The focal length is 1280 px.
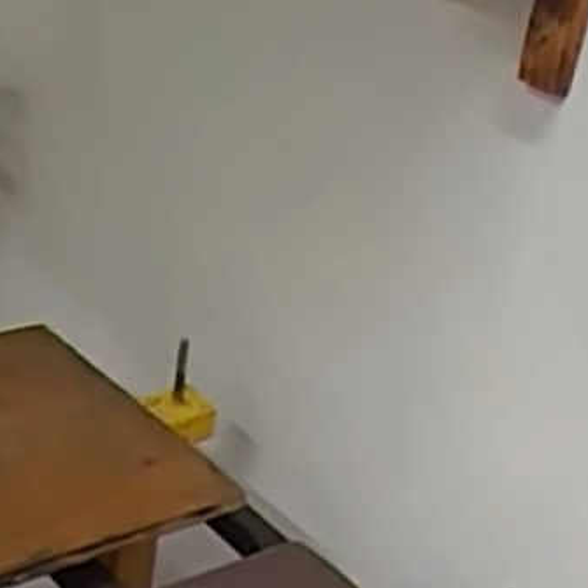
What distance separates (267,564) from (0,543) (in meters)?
0.239

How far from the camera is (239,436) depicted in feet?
5.443

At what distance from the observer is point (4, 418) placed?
1.294 meters

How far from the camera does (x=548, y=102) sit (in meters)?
1.178

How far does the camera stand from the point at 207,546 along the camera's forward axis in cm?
125.4

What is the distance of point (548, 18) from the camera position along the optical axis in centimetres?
111.1

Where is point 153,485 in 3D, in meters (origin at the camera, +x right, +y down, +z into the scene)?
(-0.140, 0.191, 1.264)

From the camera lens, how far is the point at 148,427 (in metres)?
1.362

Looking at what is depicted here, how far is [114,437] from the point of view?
1313 mm

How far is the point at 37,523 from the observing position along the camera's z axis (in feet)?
3.817

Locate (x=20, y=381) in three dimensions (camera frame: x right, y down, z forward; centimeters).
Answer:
(-30.9, 10.0, 144.0)

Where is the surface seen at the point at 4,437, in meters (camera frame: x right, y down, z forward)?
(-0.293, 0.146, 1.286)

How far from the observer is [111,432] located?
4.354ft
